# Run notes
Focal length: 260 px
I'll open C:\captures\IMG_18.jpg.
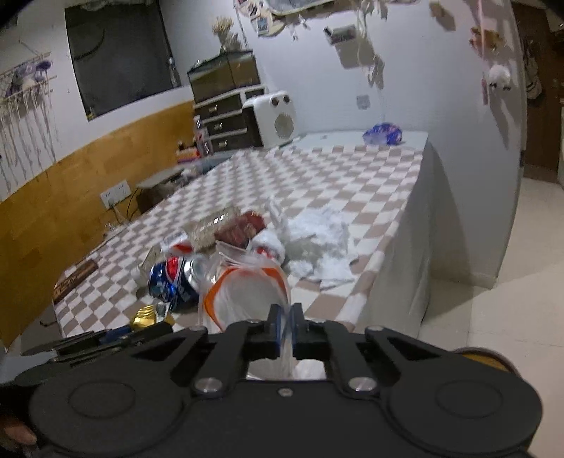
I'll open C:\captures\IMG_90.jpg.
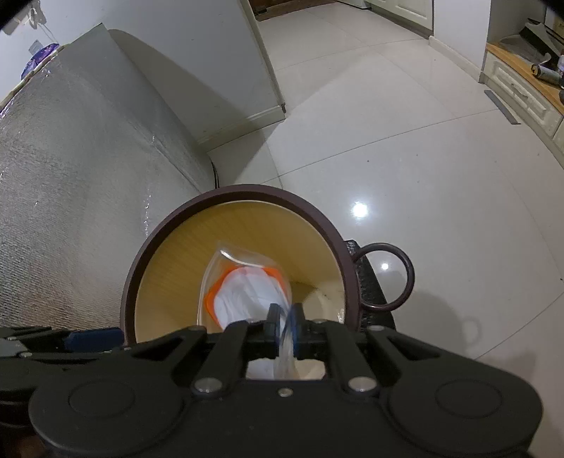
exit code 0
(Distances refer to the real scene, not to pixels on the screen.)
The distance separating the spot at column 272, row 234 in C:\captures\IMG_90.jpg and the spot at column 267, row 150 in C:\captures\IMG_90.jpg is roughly 30 inches.
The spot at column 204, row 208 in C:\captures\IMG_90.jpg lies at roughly 11 inches from the camera.
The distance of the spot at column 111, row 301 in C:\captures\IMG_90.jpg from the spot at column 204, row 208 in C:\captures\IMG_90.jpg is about 8 inches.
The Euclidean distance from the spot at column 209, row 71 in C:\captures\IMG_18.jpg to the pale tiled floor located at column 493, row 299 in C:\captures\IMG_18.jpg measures 69 inches.
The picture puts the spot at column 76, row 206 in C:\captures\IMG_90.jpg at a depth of 12 inches.
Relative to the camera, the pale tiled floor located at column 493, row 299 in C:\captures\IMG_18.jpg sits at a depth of 38 inches.
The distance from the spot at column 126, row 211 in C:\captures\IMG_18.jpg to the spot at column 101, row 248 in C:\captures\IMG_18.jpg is 26 inches.
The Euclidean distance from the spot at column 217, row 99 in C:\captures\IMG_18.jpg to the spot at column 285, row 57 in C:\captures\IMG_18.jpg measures 15 inches.
